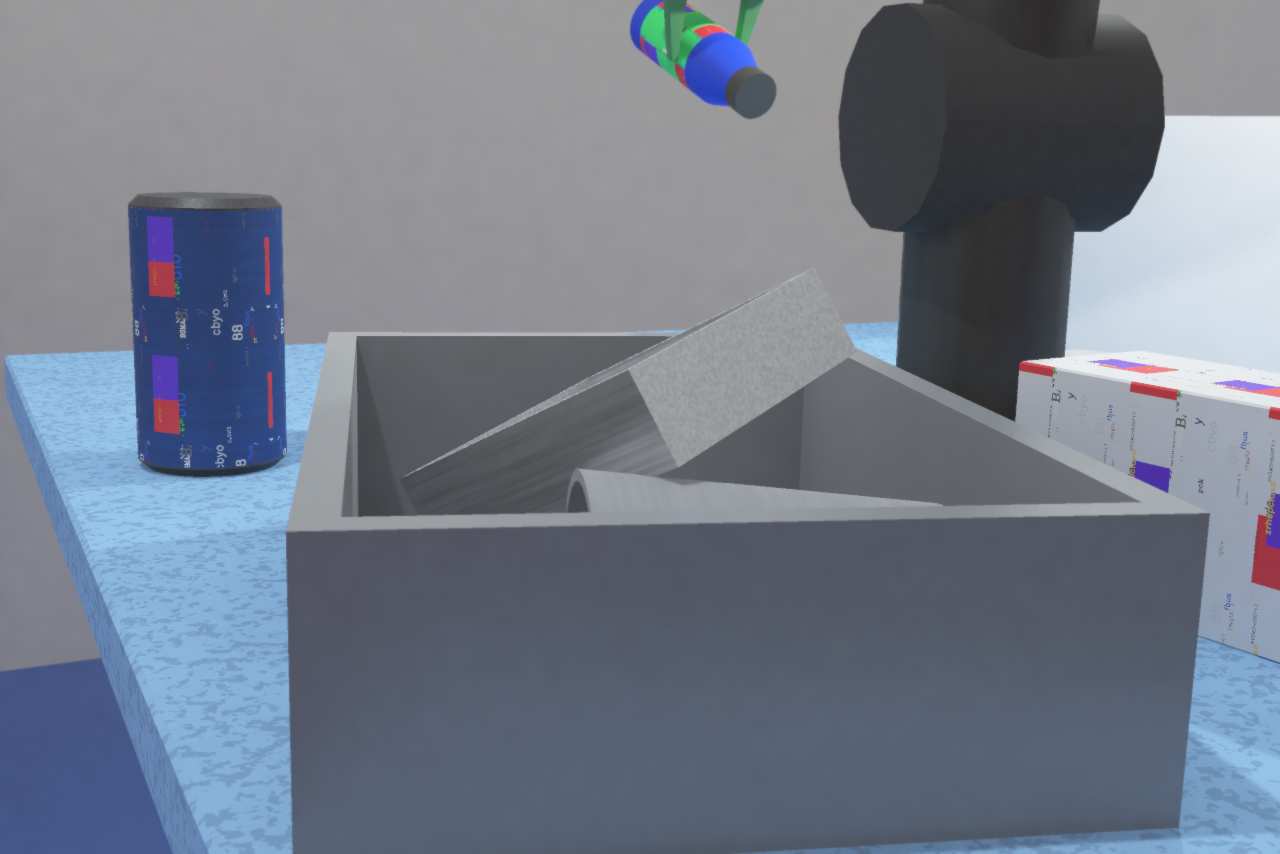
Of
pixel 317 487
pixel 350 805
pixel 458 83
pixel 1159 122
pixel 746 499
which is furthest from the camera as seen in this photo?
pixel 458 83

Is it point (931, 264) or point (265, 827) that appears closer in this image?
point (265, 827)

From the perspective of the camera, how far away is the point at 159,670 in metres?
0.436

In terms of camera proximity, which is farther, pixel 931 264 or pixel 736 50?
pixel 736 50

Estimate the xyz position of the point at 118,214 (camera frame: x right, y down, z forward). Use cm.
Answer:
(-95.3, -38.8, 278.3)

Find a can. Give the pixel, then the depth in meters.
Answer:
[208,332], 0.658 meters

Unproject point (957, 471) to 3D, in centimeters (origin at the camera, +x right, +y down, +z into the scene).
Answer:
(9.5, 1.3, 45.6)

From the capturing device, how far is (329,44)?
2908 millimetres

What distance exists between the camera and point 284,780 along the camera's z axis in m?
0.365

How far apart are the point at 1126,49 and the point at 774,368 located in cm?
32.5

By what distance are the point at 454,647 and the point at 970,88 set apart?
39.3 cm

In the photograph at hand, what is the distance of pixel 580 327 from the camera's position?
3270mm

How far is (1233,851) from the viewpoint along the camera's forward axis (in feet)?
1.118

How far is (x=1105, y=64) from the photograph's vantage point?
64.0cm

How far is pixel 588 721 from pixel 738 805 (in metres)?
0.039

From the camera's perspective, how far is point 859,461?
0.549 metres

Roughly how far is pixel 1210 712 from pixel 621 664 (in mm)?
195

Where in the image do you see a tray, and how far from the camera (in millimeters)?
(644, 407), 376 millimeters

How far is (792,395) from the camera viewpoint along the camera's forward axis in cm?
61.9
